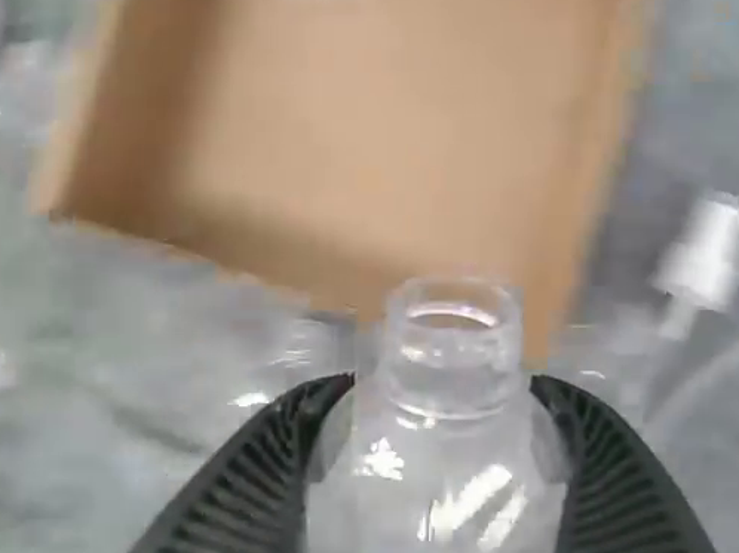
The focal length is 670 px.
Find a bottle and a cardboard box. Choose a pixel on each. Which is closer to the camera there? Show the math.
Bottle: at (438, 472), depth ≈ 11.7 cm
Cardboard box: at (331, 148), depth ≈ 27.8 cm
Comparison: 11.7 < 27.8
Closer: bottle
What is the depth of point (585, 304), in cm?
27.5
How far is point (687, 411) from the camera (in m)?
0.260
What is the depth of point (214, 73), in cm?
27.5
